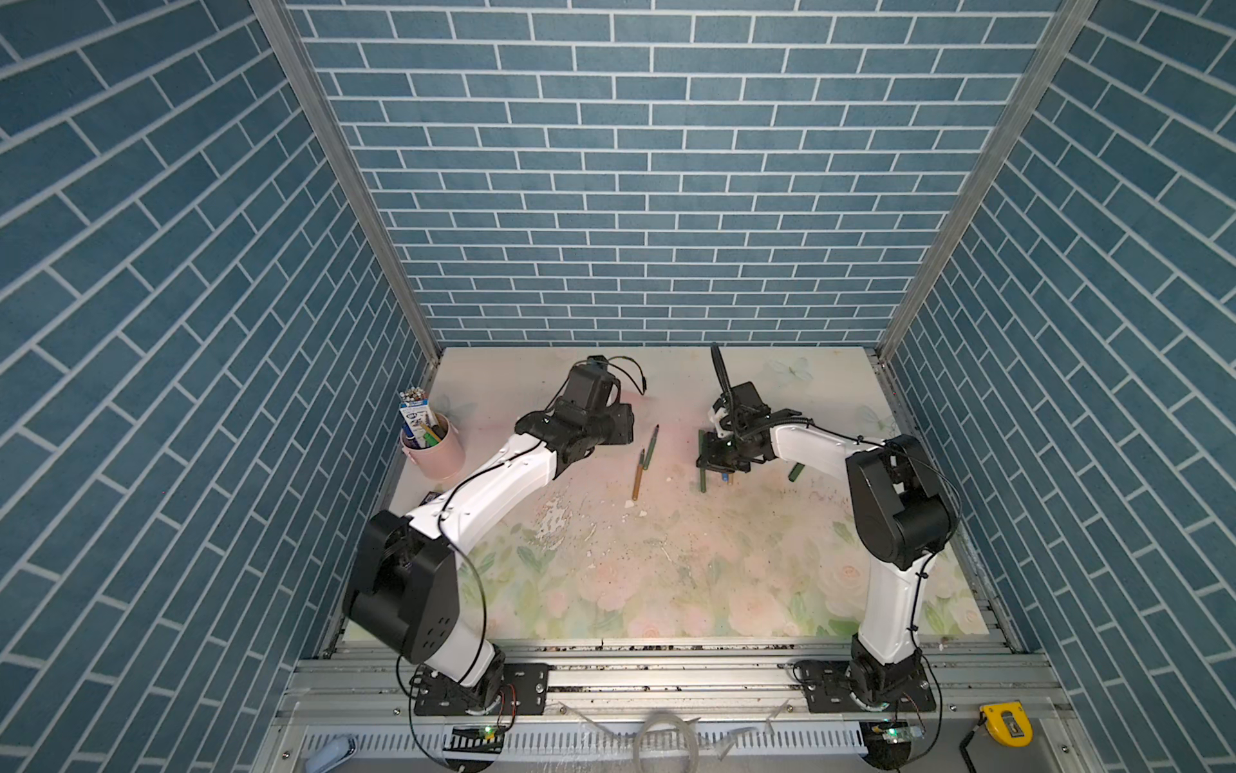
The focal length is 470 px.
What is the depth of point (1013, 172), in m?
0.852
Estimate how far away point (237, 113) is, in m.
0.667
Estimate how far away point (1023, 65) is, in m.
0.783
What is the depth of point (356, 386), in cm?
93.9
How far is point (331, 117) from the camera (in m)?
0.827
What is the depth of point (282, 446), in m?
0.742
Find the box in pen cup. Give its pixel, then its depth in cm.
(419, 419), 89.1 cm
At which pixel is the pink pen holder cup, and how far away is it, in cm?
(442, 460), 95.1 cm
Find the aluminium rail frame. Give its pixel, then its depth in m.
(617, 705), 0.744 m
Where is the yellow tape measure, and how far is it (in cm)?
(1009, 723), 70.6 cm
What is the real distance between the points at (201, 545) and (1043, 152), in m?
1.384
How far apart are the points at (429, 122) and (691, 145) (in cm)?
47.2
